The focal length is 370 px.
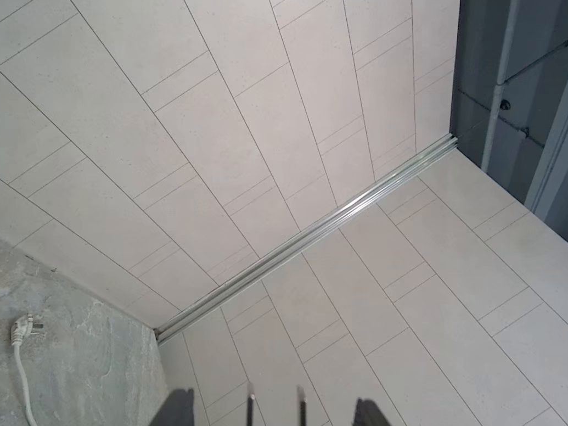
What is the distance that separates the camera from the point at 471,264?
856 mm

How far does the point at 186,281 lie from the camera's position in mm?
896

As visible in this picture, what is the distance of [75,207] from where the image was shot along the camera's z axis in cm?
64.1

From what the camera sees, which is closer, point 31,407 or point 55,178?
point 31,407

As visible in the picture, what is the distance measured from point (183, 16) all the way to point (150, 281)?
0.546 meters

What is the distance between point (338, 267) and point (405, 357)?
0.240 metres

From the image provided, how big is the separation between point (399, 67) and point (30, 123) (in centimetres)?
69.1

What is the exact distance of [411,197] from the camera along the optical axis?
0.975 metres

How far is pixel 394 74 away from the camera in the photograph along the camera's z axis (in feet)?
2.571

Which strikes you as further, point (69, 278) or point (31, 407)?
point (69, 278)

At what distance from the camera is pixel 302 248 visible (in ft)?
3.241

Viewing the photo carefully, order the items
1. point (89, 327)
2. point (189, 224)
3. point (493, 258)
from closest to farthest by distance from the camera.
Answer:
point (89, 327)
point (189, 224)
point (493, 258)

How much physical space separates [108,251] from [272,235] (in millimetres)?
382

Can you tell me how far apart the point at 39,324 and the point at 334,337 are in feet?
1.928

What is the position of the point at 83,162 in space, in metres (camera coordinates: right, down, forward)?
(-0.337, -0.080, 0.597)

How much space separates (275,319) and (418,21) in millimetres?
696

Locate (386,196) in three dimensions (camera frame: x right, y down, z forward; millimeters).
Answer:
(271, -43, 998)

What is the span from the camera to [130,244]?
0.746 m

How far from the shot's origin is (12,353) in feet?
1.626

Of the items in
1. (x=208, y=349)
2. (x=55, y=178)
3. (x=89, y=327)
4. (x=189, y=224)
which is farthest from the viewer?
(x=208, y=349)

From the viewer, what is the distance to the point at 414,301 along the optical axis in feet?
2.803

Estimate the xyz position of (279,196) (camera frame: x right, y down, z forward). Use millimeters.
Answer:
(-15, -36, 857)

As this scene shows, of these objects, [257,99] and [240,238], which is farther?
[240,238]
